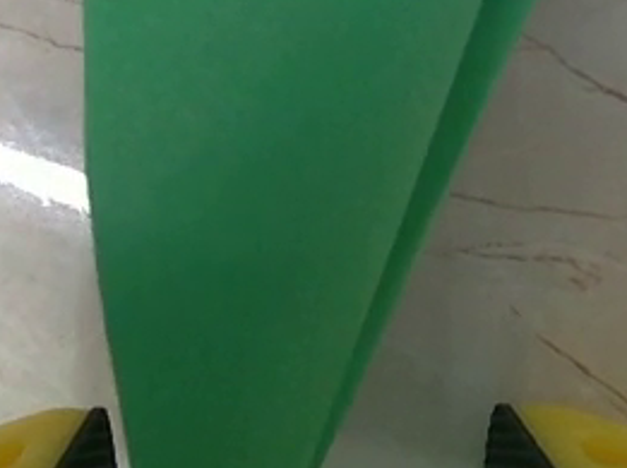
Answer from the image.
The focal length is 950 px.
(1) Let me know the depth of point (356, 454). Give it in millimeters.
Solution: Estimated at 101 mm.
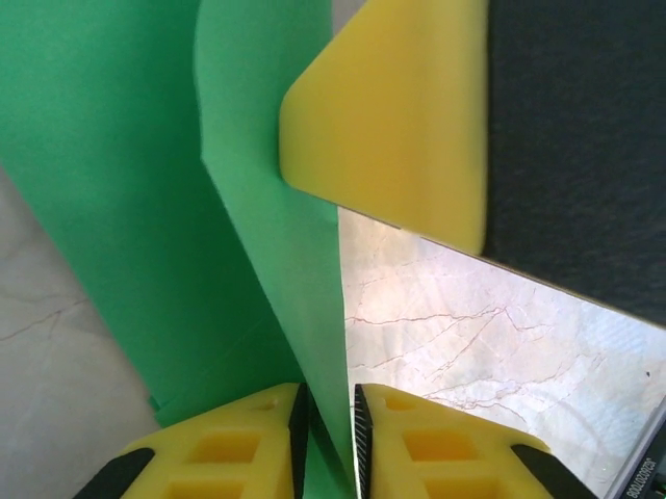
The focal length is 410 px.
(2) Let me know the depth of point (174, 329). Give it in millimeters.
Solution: Estimated at 77 mm.
